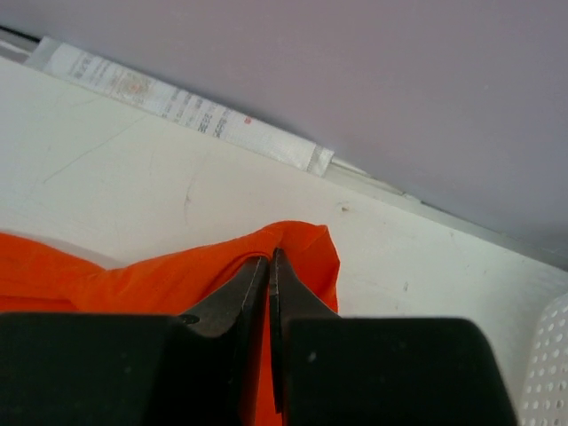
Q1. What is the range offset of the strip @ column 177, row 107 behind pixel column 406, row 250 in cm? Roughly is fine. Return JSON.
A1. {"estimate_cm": 5}

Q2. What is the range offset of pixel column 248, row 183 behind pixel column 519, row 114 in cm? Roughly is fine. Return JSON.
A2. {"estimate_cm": 7}

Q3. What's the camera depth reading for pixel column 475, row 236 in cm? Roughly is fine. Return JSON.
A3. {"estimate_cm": 31}

